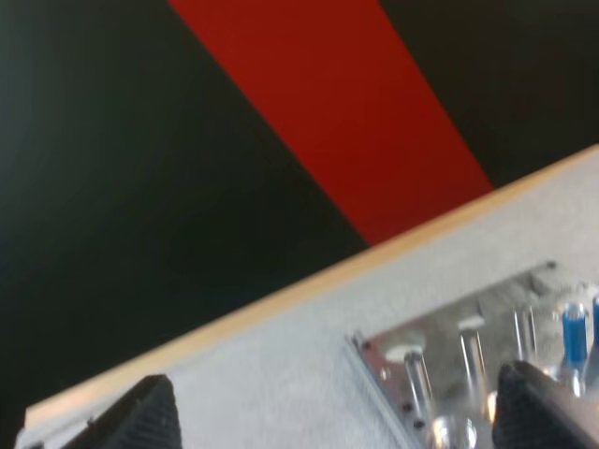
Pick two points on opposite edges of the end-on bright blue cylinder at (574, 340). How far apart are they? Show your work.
Real span: about 5.3 cm
Endpoints: (574, 304), (574, 363)
Span in pixels = 363 - 304 = 59 px
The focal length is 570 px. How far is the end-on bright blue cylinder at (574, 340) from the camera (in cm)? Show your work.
Distance = focal length * real span / span in pixels = 570 * 5.3 / 59 = 51.2 cm
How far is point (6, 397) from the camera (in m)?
1.106
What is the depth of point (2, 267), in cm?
100.7
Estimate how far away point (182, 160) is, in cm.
103.2
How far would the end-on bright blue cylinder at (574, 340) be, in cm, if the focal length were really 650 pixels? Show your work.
Distance = focal length * real span / span in pixels = 650 * 5.3 / 59 = 58.4 cm
